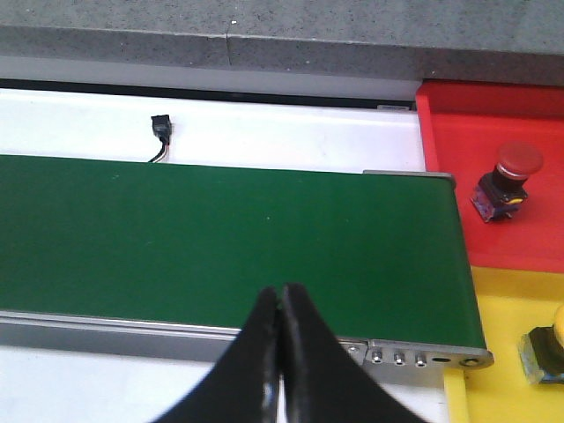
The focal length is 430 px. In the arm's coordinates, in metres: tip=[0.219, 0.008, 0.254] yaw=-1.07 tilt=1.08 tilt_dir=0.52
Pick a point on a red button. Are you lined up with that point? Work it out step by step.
Red button: at (520, 158)
Going straight down, the gripper lands: below the image
Offset right in the image ≈ 0.195 m
Offset up in the image ≈ 0.221 m
Image right, in the arm's axes = (cos(yaw), sin(yaw)) = (cos(-1.07), sin(-1.07)) = (0.480, -0.877)
Image up, in the arm's axes = (-sin(yaw), cos(yaw)) = (0.877, 0.480)
Move = offset right × image right + offset up × image up = 0.195 × (0.480, -0.877) + 0.221 × (0.877, 0.480) = (0.287, -0.065) m
Goal = tip + move = (0.219, 0.008) + (0.287, -0.065) = (0.506, -0.057) m
Length of the move = √(0.287² + (-0.065)²) = 0.294 m
Lined up (within 0.02 m)? 0.294 ≥ 0.02, so no
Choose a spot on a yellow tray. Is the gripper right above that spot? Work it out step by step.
Yellow tray: at (517, 300)
Going straight down, the gripper lands: below the image
Offset right in the image ≈ 0.187 m
Offset up in the image ≈ 0.130 m
Image right, in the arm's axes = (cos(yaw), sin(yaw)) = (cos(-1.07), sin(-1.07)) = (0.480, -0.877)
Image up, in the arm's axes = (-sin(yaw), cos(yaw)) = (0.877, 0.480)
Move = offset right × image right + offset up × image up = 0.187 × (0.480, -0.877) + 0.130 × (0.877, 0.480) = (0.204, -0.102) m
Goal = tip + move = (0.219, 0.008) + (0.204, -0.102) = (0.423, -0.094) m
Length of the move = √(0.204² + (-0.102)²) = 0.228 m
Lined up (within 0.02 m)? 0.228 ≥ 0.02, so no
